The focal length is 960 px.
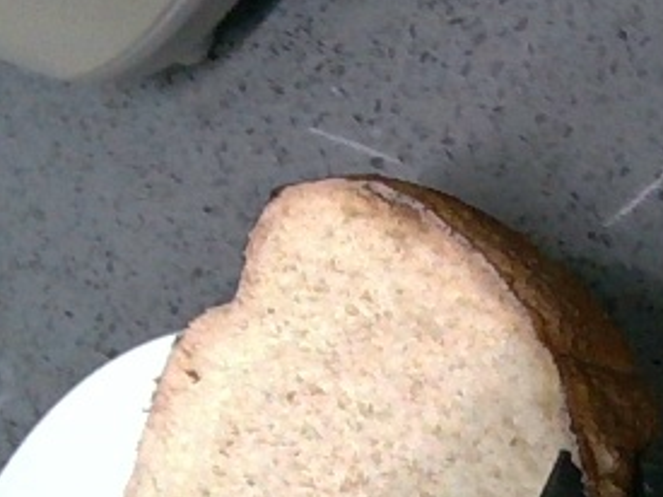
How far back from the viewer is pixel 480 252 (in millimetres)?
117

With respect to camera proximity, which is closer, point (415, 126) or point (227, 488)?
point (227, 488)

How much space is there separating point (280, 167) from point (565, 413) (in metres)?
0.125

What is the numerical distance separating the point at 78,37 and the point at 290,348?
97 mm

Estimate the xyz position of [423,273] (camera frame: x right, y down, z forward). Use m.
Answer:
(0.012, 0.003, 0.123)

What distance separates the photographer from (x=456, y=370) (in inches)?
4.61

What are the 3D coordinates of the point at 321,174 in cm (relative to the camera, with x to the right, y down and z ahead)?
(-0.1, -1.5, 20.3)

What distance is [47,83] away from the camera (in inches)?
11.45

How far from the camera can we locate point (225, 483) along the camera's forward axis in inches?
5.97

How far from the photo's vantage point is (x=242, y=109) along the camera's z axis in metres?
0.225

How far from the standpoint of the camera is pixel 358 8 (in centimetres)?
20.5

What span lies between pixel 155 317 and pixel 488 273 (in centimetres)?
13.2

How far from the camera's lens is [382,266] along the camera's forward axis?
0.129 m

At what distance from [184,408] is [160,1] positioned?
0.287 feet

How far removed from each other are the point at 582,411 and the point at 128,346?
0.523 feet

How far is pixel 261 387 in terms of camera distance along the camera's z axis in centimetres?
14.7

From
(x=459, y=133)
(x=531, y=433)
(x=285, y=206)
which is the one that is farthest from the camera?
(x=459, y=133)

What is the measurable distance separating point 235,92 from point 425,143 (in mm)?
61

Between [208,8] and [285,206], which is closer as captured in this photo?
[285,206]

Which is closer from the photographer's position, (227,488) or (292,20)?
(227,488)

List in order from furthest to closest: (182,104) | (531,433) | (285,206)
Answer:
(182,104), (285,206), (531,433)

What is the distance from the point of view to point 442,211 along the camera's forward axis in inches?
4.94

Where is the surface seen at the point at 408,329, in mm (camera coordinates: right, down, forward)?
(10, 10, 124)
